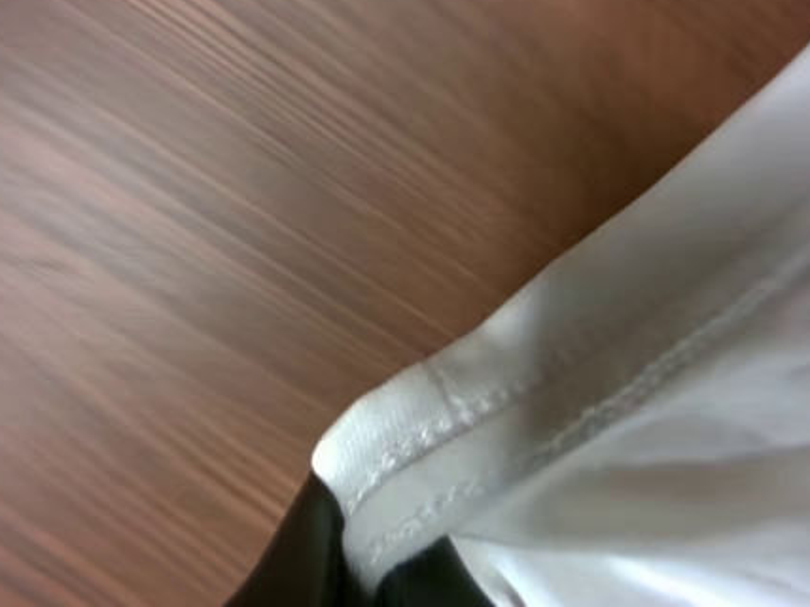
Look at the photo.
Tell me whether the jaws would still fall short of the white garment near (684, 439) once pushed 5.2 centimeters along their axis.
nope
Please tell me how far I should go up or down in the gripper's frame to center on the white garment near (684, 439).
2.2 centimeters down
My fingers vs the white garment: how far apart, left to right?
7.2 centimeters to the right
